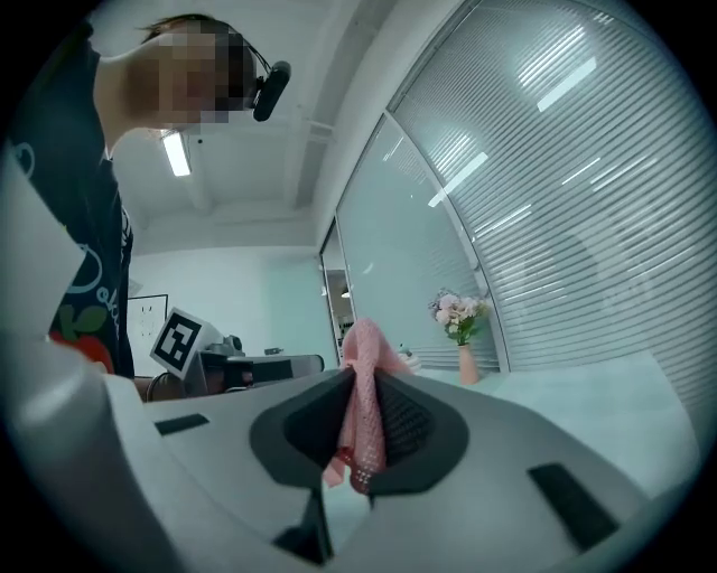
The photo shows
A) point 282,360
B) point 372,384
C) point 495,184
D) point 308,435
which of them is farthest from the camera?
point 495,184

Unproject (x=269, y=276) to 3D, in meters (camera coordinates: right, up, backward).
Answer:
(-1.275, 0.114, -2.155)

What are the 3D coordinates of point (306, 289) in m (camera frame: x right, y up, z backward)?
(-0.779, -0.057, -2.298)

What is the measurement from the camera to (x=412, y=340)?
2.803 ft

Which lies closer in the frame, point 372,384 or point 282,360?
point 372,384

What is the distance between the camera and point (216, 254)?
1.939m

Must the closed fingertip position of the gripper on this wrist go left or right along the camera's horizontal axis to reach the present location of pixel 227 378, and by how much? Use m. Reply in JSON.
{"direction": "left", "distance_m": 0.134}

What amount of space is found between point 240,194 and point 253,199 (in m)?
0.249

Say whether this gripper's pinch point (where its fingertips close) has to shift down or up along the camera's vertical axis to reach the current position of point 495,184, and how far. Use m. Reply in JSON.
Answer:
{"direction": "up", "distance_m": 0.394}

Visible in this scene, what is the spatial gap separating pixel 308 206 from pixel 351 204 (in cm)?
183.1

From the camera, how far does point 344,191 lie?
1.548 metres

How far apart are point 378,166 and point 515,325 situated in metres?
1.189

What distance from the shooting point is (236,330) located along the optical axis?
1.751m

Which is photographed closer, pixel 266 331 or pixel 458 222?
pixel 458 222

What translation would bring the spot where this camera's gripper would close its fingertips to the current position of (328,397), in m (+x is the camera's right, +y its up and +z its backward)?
(-0.010, -0.004, 0.031)

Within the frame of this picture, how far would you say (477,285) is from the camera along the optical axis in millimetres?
529

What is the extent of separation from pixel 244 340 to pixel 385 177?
7.280ft

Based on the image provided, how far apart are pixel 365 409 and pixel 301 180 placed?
3.076 meters

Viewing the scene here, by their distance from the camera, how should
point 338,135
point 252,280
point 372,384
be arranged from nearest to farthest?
point 372,384, point 338,135, point 252,280

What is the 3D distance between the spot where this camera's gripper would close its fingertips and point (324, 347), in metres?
2.189

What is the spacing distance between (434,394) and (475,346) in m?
0.641

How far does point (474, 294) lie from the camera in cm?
54.4

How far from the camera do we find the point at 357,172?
1.295m

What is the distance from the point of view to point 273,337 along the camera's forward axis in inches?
75.09

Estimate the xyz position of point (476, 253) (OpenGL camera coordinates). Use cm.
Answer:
(40.6, 11.3, -52.7)

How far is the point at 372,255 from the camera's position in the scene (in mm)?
1179

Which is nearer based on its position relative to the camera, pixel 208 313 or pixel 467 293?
pixel 467 293
